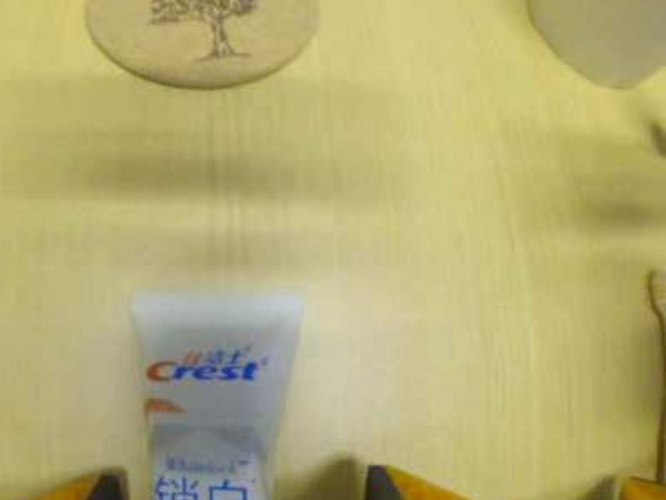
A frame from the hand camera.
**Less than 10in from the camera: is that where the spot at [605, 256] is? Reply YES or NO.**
YES

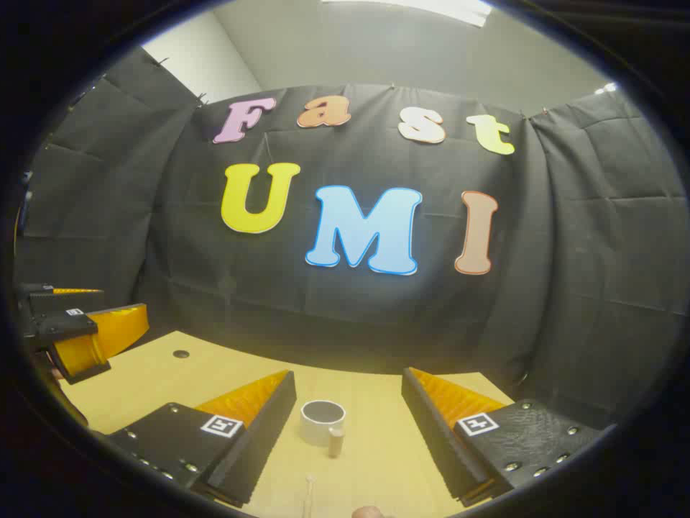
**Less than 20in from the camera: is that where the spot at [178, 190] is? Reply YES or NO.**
NO

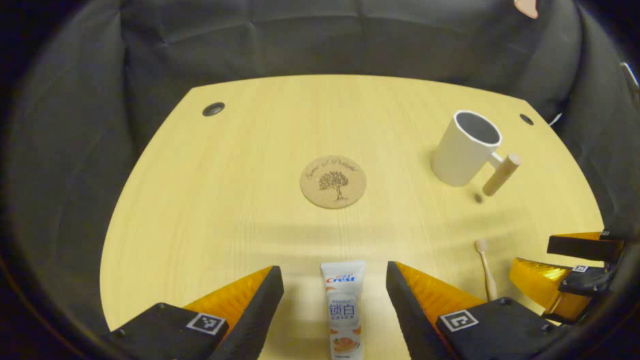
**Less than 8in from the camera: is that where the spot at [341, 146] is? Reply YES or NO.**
NO

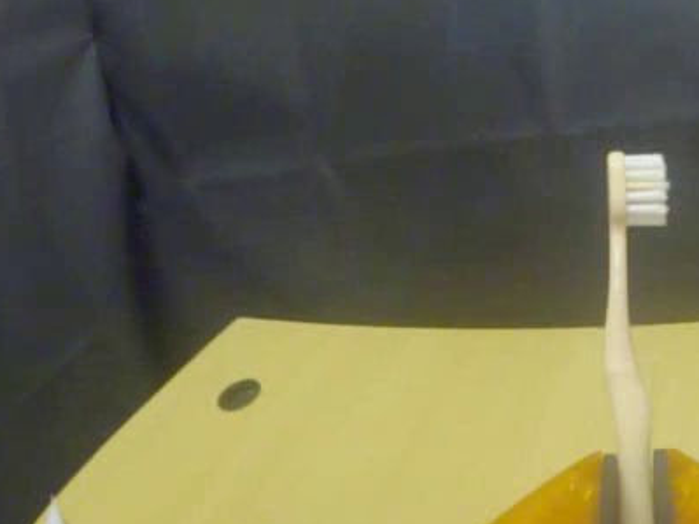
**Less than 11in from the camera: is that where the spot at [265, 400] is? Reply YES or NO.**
NO

